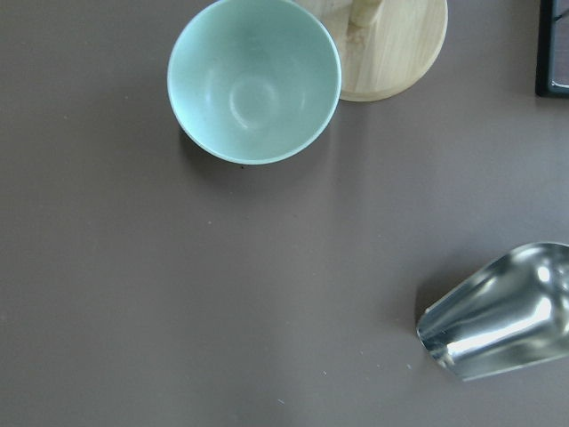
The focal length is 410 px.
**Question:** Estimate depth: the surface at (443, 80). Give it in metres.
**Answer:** The camera is 0.372 metres from the surface at (443, 80).

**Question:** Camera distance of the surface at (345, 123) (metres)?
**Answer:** Looks like 0.372 metres.

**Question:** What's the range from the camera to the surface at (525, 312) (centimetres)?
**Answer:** Roughly 34.4 centimetres.

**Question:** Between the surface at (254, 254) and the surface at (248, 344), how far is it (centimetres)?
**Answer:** Straight line: 8.1 centimetres.

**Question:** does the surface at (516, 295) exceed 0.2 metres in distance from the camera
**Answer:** Yes.

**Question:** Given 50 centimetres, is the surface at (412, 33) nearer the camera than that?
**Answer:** Yes.

